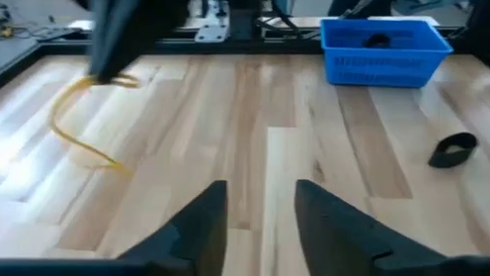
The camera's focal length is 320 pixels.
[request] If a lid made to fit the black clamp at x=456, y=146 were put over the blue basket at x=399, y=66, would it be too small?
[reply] yes
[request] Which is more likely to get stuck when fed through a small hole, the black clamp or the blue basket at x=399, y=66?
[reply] the blue basket
